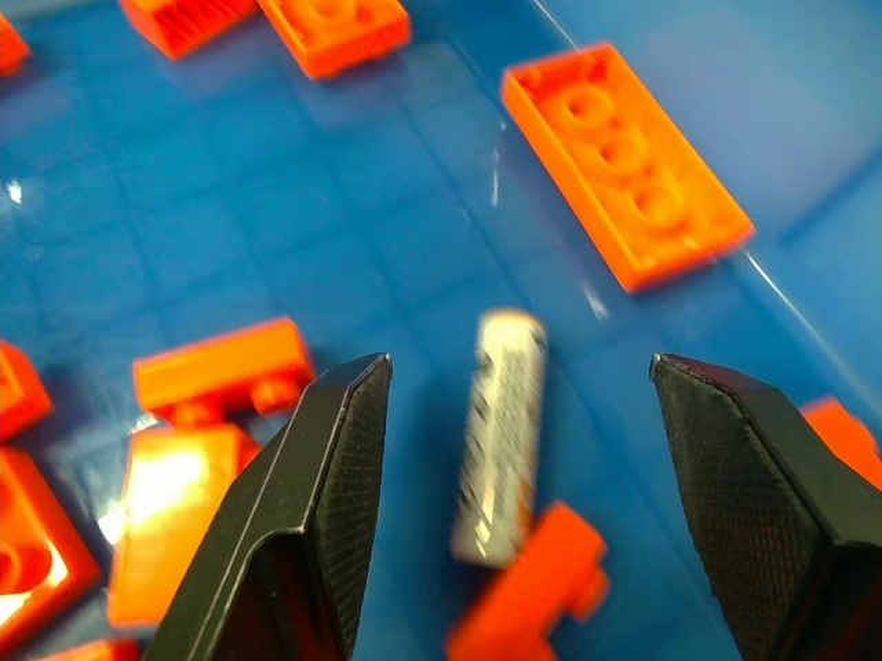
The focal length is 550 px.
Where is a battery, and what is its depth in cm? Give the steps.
Position in the image: (496, 431)
Edge pixels: (486, 568), (519, 310)
Span in the image = sqrt((519 - 486)^2 + (568 - 310)^2) = 260 px
Physical span ≈ 5.3 cm
Distance = focal length * physical span / span in the image = 550 * 5.3 / 260 = 11.2 cm
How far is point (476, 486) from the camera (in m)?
0.103
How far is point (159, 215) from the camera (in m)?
0.138
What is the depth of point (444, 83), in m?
0.158
